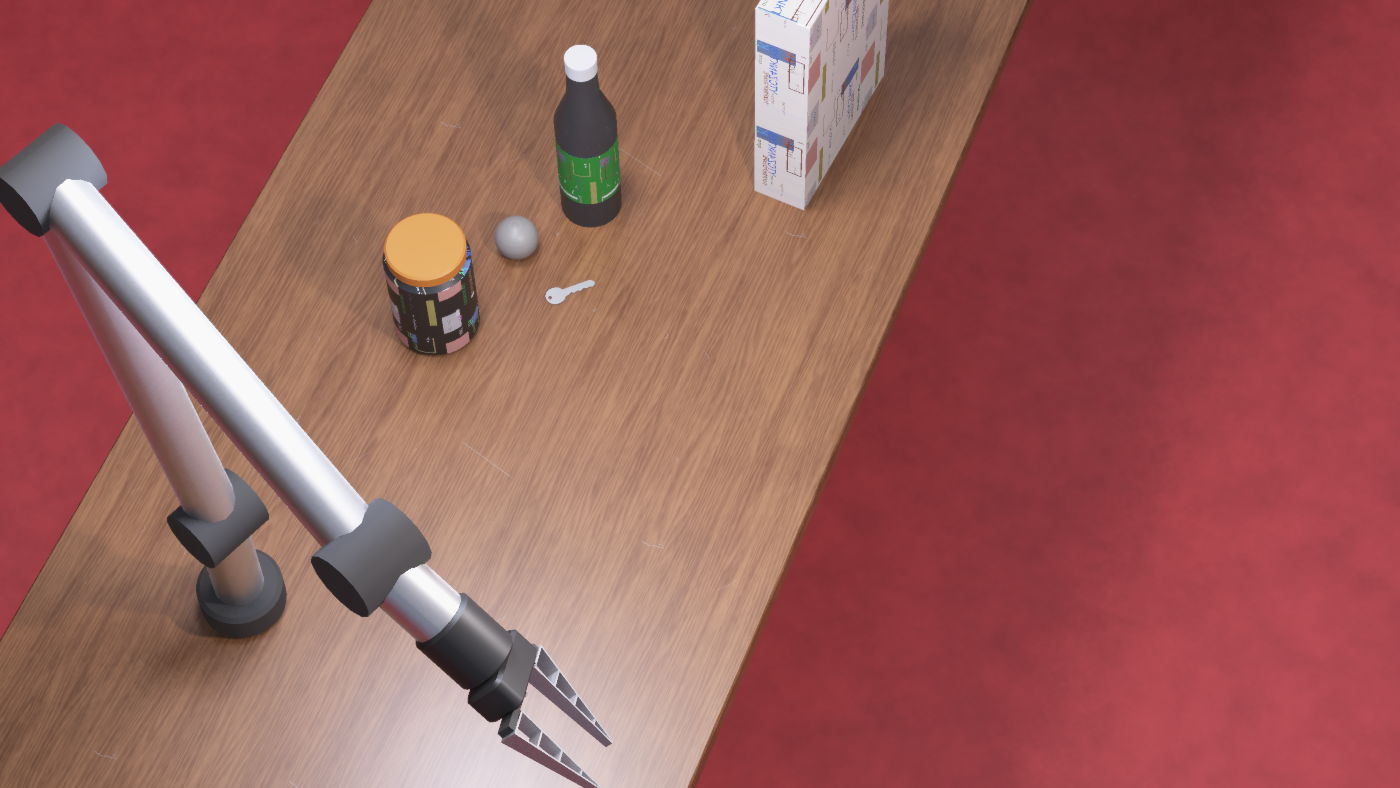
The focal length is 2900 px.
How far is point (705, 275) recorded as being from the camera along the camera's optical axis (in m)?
2.823

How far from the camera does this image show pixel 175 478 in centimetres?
243.4

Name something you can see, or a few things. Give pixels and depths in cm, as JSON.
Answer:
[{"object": "bottle", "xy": [587, 144], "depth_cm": 273.7}, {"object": "jar", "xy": [431, 284], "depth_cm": 267.4}]

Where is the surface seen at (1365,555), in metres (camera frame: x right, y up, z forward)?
(0.818, -0.198, 3.562)

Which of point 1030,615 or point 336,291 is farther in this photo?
point 1030,615

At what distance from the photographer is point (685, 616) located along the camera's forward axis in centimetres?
262.8

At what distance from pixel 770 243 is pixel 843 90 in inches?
6.50

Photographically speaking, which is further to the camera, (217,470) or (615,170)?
(615,170)

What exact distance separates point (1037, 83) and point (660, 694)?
160.4cm

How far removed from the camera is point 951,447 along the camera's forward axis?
3.650 m

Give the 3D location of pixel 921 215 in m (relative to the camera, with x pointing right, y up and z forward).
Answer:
(0.218, 0.176, 2.857)

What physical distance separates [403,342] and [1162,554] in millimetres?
1188

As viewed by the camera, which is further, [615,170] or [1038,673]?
[1038,673]

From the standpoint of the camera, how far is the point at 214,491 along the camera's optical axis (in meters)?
2.455

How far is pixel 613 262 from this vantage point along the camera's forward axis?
2.832m

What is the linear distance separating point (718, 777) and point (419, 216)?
3.236 feet

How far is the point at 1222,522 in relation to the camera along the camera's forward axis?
11.774 feet

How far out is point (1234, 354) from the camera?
3717 millimetres
